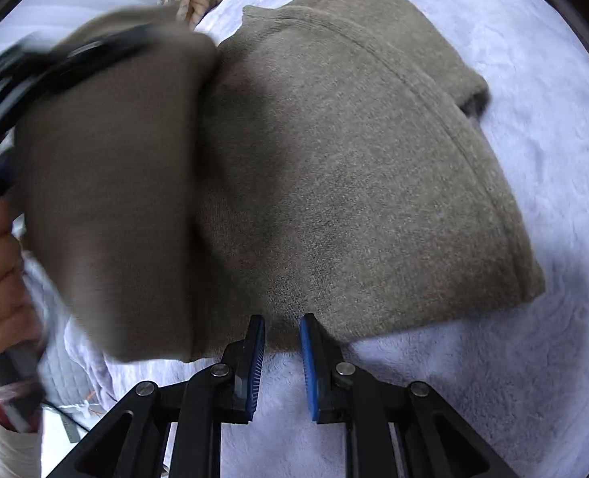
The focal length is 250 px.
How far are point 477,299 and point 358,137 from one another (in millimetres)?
87

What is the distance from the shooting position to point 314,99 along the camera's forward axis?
4.73 inches

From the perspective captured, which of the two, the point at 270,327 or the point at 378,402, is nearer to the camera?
the point at 378,402

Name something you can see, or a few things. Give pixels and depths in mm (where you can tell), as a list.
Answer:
- olive-brown knit sweater [349, 178]: 107 mm
- lilac bedspread [530, 367]

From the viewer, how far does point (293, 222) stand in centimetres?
12.8

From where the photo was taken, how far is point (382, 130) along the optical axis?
0.10 metres

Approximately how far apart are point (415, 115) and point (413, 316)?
0.288ft

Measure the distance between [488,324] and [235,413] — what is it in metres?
0.10

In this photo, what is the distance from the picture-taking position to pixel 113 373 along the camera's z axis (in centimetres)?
48.4

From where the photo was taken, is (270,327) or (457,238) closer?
(457,238)

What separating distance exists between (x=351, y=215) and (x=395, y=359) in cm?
6.4

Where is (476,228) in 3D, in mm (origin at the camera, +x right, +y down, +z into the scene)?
(69, -6, 75)

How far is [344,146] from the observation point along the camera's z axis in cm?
11.0

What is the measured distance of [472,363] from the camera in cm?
6.7

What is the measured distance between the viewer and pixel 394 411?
0.06 m

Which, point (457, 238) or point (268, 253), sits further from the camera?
point (268, 253)

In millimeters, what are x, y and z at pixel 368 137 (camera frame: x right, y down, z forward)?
(34, -47, 104)

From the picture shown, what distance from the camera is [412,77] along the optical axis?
9.1 cm
